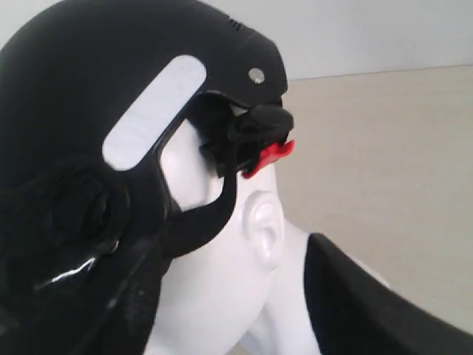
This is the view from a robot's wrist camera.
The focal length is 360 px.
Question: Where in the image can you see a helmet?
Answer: <89, 73>

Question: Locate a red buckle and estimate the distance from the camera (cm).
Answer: <269, 157>, 19.7 cm

